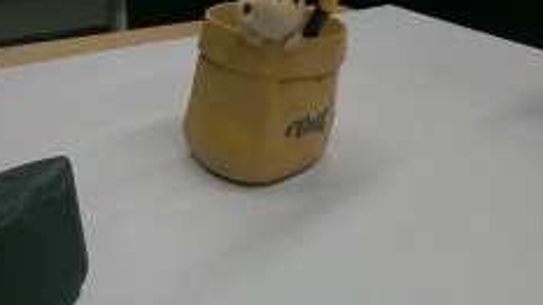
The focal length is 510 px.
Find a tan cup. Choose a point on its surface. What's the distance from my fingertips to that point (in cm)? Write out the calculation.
Where the fingertips would meet: at (315, 173), depth ~ 10.8 cm
Tan cup: at (262, 108), depth ~ 24.6 cm
Ahead = object depth - fingertip depth = 24.6 - 10.8 = 13.8 cm
Right of the fingertips ~ -2.0 cm
Down from the fingertips ~ -3.8 cm
Straight-line distance = sqrt(ahead**2 + right**2 + down**2) = sqrt(13.8**2 + (-2.0)**2 + (-3.8)**2) = 14.5 cm
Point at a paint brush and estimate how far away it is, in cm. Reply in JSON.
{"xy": [325, 8], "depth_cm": 22.6}
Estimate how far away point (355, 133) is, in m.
0.342
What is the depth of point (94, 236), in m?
0.223
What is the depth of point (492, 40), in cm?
60.0
